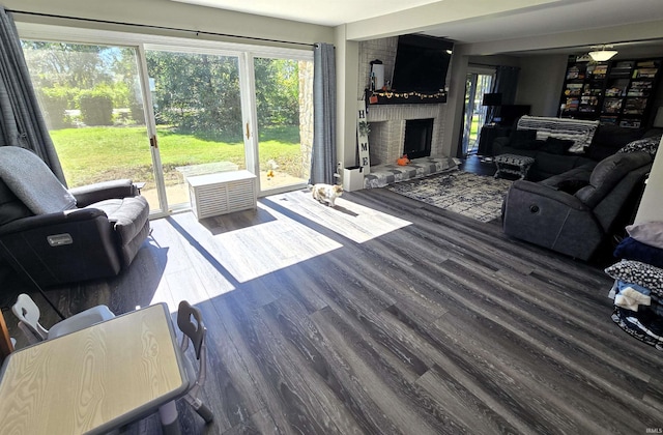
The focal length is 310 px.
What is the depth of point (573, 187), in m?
3.398
